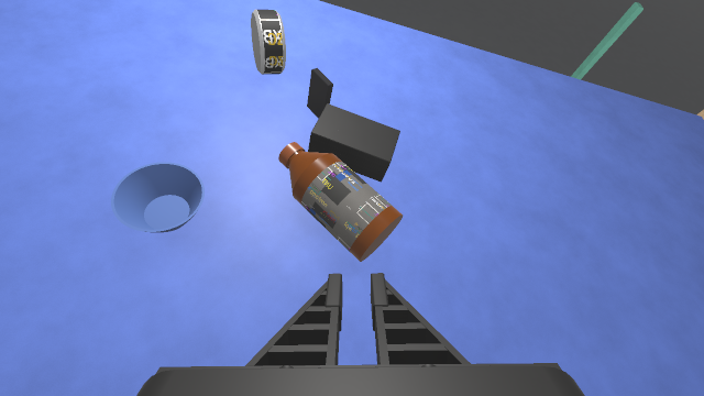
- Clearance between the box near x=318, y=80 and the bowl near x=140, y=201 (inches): 7.5
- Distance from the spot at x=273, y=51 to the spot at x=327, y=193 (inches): 9.4
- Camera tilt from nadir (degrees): 36
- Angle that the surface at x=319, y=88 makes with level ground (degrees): 90
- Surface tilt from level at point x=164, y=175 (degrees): 63
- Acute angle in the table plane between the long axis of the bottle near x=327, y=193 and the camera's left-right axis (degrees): 43
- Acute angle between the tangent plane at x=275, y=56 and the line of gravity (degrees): 9
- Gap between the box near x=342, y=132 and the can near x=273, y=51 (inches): 3.7
